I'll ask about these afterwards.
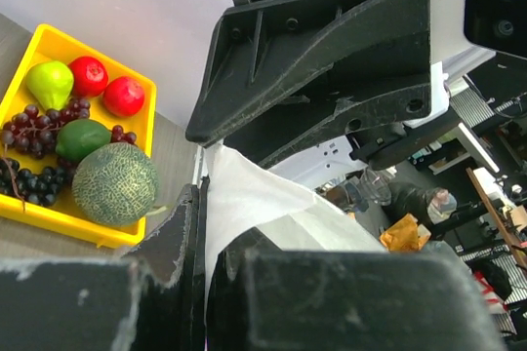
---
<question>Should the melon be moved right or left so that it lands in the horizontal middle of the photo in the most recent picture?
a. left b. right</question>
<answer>b.</answer>
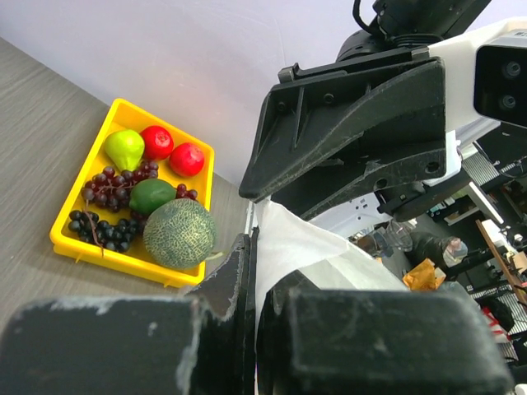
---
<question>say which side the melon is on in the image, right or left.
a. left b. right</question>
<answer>a.</answer>
